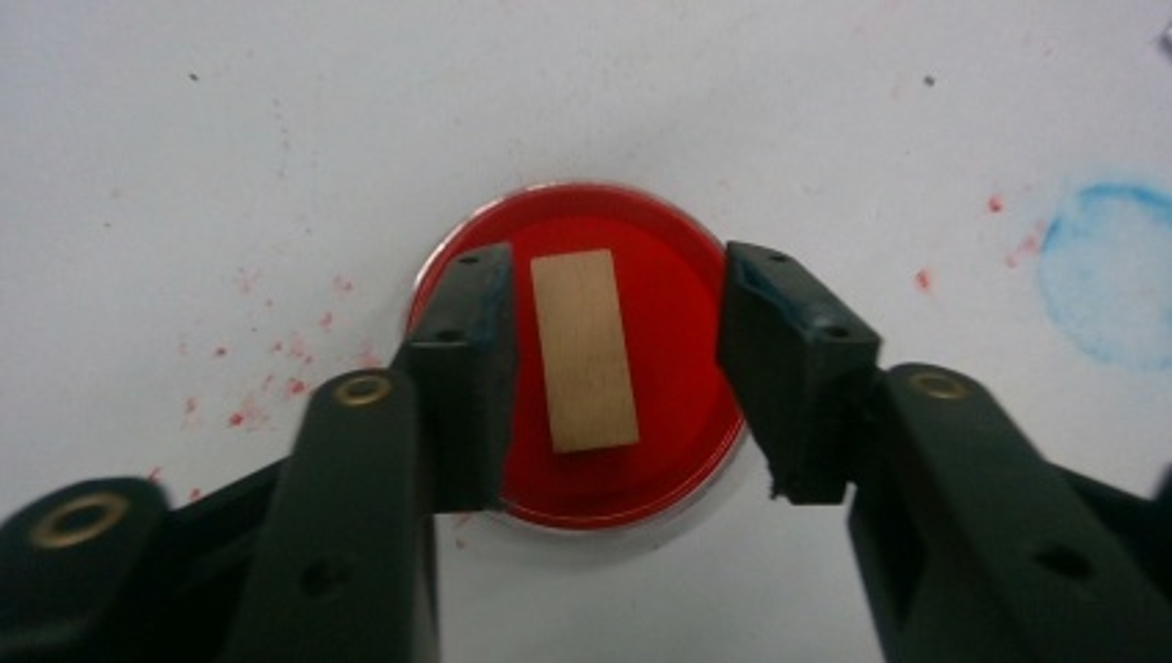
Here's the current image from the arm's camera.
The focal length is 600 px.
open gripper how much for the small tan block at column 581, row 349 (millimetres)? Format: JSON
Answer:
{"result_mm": 15}
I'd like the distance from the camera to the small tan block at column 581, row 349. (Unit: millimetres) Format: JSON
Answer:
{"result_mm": 108}
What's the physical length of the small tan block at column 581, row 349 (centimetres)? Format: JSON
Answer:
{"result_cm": 3.4}
